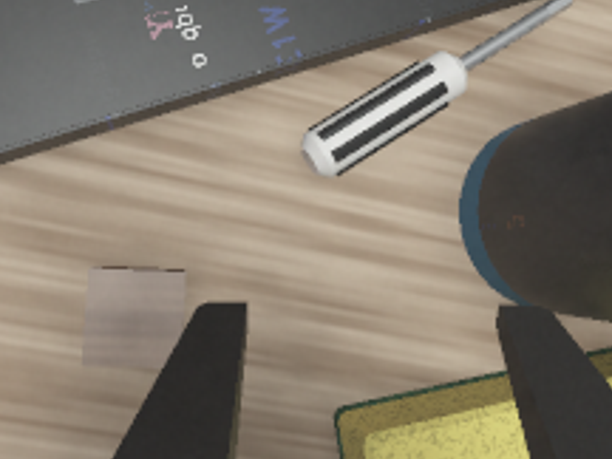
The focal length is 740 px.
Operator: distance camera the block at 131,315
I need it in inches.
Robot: I'd say 7.8 in.
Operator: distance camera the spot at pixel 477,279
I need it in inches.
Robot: I'd say 9.6 in.
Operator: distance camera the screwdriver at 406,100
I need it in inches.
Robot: I'd say 8.8 in.
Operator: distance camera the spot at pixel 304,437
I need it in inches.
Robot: I'd say 9.1 in.
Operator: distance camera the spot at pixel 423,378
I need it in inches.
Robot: I'd say 9.4 in.
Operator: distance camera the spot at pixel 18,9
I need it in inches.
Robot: I'd say 7.8 in.
